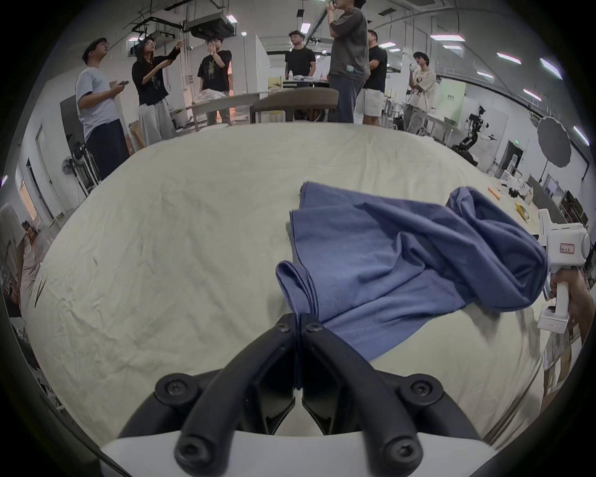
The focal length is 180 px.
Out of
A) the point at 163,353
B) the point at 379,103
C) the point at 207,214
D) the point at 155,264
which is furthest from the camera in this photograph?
the point at 379,103

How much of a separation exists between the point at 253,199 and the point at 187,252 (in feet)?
0.44

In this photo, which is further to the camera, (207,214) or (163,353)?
(207,214)

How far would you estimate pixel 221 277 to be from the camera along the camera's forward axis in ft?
0.62

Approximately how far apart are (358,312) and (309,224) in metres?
0.13

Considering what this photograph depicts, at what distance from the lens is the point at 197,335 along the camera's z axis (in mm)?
142

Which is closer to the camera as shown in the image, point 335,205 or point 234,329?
point 234,329

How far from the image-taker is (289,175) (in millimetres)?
337

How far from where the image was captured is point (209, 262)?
20.0 centimetres

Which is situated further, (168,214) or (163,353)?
(168,214)

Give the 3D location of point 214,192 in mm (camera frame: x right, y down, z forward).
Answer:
(-159, -88, 300)

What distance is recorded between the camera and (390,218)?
0.22 metres

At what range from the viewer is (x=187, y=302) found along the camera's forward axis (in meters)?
0.16

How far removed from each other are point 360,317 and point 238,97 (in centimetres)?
201.8

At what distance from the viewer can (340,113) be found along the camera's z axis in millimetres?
1171

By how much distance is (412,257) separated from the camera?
19.3 centimetres

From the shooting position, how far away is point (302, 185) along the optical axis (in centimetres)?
29.7

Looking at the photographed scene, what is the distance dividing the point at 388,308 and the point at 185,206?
0.34m

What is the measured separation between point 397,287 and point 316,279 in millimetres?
98

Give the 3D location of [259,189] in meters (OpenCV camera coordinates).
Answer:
(-0.070, -0.089, 0.304)

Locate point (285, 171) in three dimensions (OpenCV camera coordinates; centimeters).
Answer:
(-2.8, -14.0, 34.8)

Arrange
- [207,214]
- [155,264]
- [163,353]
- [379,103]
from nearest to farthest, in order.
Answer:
[163,353]
[155,264]
[207,214]
[379,103]

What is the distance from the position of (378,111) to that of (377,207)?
2256 millimetres
